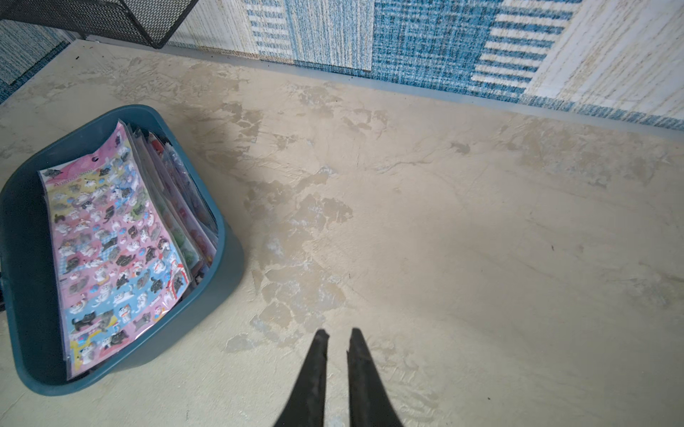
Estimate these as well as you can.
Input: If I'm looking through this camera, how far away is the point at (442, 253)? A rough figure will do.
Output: About 24 cm from the camera.
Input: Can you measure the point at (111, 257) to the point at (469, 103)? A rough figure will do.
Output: 44 cm
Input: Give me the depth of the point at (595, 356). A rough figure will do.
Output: Approximately 19 cm.
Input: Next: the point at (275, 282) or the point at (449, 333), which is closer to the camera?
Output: The point at (449, 333) is nearer the lens.
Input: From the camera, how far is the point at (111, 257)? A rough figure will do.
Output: About 23 cm from the camera.
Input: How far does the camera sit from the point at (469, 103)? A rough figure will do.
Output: It's about 32 cm away.
